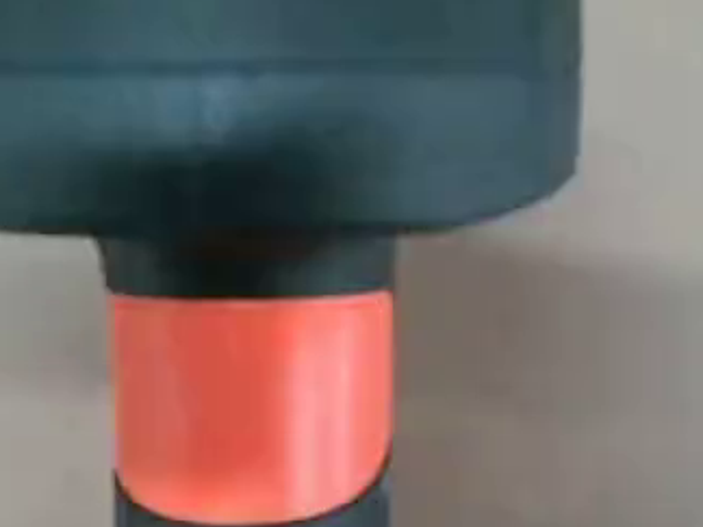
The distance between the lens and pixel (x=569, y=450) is 17 cm.
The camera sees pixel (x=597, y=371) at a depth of 17 cm.
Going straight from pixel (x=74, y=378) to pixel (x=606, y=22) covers 13 cm.
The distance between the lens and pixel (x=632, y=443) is 17 cm.
